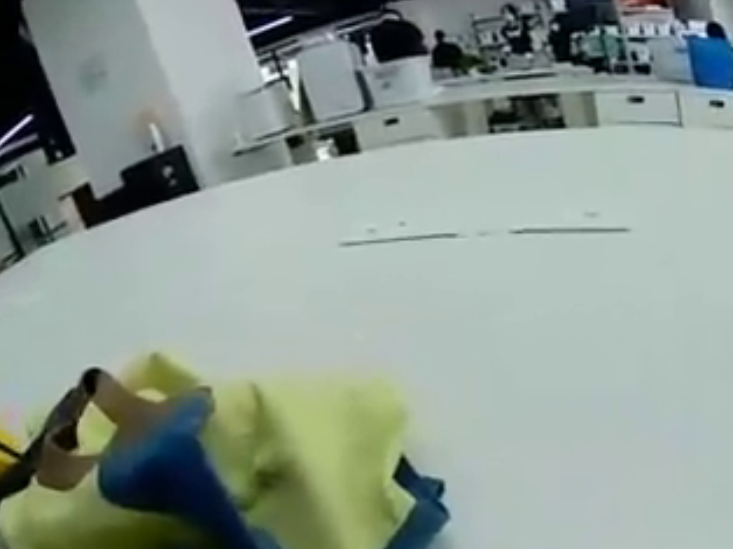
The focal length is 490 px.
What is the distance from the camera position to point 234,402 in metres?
0.18

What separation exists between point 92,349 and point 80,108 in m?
3.04

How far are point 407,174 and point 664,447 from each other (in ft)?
2.13

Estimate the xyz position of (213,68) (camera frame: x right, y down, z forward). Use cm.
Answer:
(-90.4, -136.3, 287.4)

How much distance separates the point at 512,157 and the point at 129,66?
8.618 feet

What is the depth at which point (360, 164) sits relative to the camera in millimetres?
969

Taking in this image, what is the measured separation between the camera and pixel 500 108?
4.58 m

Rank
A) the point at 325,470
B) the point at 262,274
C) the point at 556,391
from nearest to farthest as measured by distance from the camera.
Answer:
the point at 325,470, the point at 556,391, the point at 262,274

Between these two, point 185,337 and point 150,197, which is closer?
point 185,337

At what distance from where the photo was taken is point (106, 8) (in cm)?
240.0

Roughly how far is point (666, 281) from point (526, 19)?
596.1 centimetres

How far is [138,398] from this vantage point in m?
0.20

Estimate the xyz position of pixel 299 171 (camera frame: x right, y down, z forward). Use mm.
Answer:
(-143, -236, 1099)

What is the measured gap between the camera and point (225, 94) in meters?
2.96

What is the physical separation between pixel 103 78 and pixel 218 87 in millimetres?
731

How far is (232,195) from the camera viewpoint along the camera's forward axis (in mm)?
1066

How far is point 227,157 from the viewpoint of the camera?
2.92 m

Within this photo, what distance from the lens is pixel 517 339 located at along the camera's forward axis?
0.29 metres

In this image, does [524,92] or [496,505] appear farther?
[524,92]

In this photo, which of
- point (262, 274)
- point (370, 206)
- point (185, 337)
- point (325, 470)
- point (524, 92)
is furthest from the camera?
point (524, 92)

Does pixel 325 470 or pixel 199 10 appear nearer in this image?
pixel 325 470

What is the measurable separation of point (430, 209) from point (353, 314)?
0.25 m

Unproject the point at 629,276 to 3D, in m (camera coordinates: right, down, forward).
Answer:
(0.194, -0.008, 0.329)
